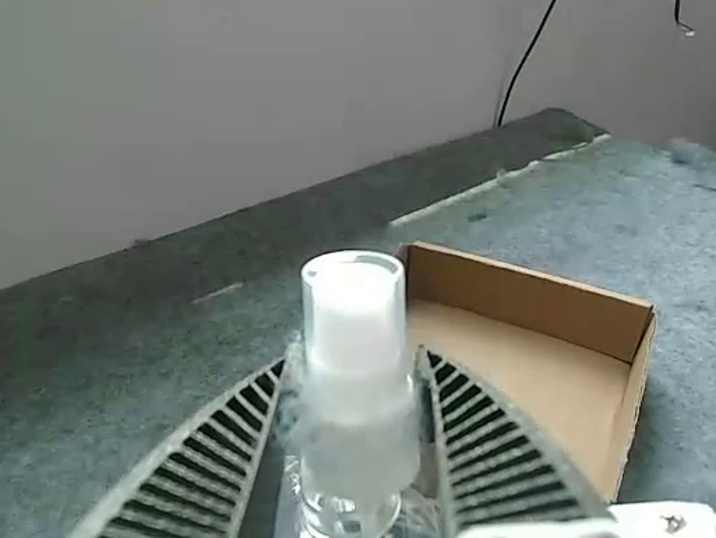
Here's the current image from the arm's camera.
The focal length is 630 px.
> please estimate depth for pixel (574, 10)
71.6 cm.
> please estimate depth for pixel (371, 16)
54.2 cm.
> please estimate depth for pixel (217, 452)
10.1 cm.
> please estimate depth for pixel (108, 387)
36.1 cm.
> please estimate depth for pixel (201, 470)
9.7 cm.
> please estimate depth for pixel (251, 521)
9.2 cm.
